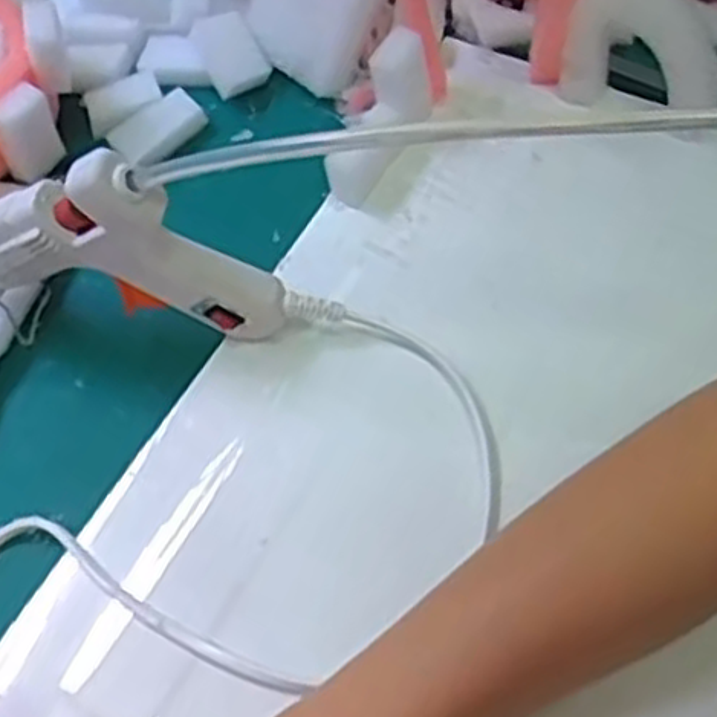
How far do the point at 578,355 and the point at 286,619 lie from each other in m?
0.154

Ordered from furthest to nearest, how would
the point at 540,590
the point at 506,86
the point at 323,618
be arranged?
the point at 506,86 > the point at 323,618 > the point at 540,590

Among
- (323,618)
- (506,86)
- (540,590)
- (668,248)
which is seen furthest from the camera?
(506,86)

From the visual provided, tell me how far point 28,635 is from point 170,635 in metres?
0.055

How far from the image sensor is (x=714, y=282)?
0.424 meters

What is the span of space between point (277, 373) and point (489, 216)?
121 mm

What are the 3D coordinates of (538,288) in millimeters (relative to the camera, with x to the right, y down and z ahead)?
(79, -31, 429)

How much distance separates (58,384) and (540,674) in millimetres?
249

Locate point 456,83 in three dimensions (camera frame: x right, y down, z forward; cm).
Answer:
(5.0, -14.1, 49.3)

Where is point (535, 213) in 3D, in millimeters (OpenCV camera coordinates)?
(81, -66, 445)

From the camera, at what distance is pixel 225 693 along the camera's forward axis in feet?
1.212

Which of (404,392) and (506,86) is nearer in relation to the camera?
(404,392)

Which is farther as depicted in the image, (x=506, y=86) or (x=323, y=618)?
(x=506, y=86)

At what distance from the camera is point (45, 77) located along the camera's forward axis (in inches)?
18.40

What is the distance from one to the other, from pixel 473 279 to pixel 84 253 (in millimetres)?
164

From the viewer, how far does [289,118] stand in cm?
50.9

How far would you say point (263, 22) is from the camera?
0.513 meters

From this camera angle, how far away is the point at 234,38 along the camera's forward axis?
51.8 centimetres

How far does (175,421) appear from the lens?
42.3cm

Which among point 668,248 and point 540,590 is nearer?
point 540,590

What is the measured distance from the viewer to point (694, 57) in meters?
0.435

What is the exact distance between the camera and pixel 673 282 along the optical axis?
0.425m

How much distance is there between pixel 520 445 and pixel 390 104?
0.564ft
